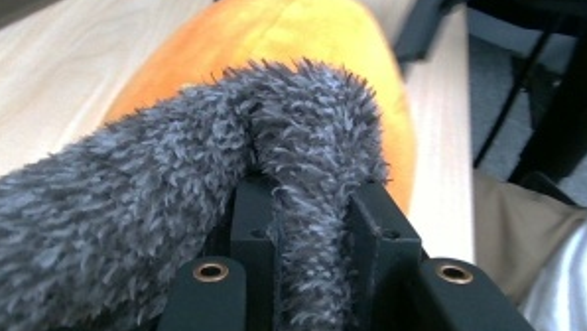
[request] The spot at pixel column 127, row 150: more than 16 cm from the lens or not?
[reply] no
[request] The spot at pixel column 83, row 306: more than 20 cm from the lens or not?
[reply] no
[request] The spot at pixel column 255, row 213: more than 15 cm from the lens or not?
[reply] no
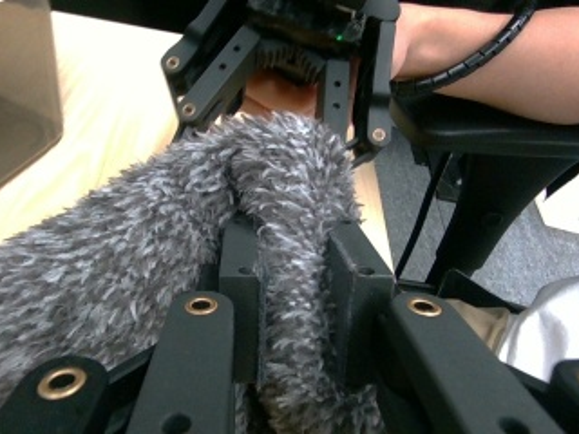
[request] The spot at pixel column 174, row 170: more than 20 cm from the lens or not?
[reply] no
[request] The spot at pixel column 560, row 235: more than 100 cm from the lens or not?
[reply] yes
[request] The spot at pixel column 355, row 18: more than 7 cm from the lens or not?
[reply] yes
